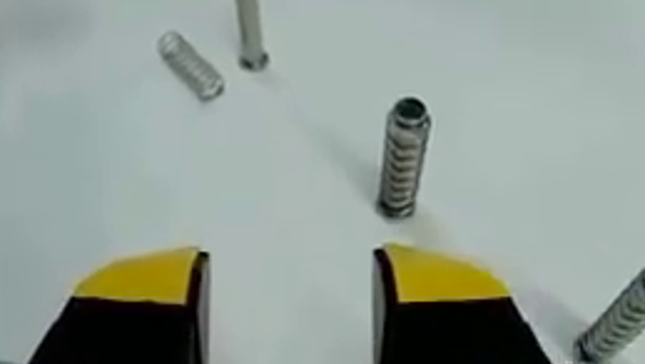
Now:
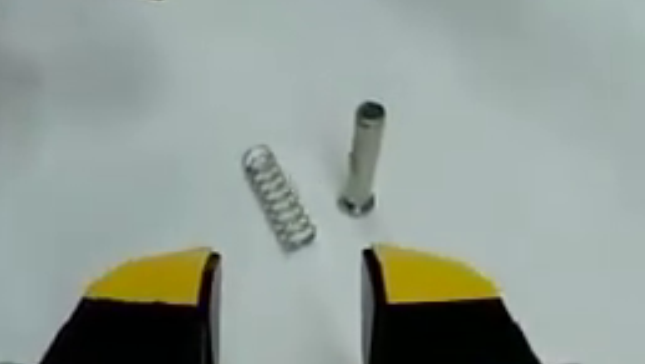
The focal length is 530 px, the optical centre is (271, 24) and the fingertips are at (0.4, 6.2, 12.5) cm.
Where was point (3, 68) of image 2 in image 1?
out of view
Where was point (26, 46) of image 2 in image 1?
out of view
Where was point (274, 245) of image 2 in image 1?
[193, 99]
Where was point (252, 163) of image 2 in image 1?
[167, 47]
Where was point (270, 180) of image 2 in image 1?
[186, 59]
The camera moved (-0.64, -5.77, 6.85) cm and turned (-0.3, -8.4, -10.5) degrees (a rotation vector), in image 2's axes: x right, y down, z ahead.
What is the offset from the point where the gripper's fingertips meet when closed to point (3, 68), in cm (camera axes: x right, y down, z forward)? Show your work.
Same point in image 1: out of view, so can't triangulate
Estimated depth: about 30.8 cm
Right of the camera: about -17.1 cm
Down from the camera: about 2.8 cm
From the fingertips = (right, down, depth) - fingertips = (-17.1, 2.8, 30.8) - (0.4, 6.2, 12.5) = (-17.5, -3.4, 18.3) cm
Between the fingers? no
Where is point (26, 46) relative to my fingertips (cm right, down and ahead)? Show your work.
Same point in image 1: out of view, so can't triangulate
Estimated depth: about 32.8 cm
Right of the camera: about -16.4 cm
Down from the camera: about 1.4 cm
From the fingertips = (right, down, depth) - fingertips = (-16.4, 1.4, 32.8) - (0.4, 6.2, 12.5) = (-16.8, -4.8, 20.3) cm
Between the fingers? no
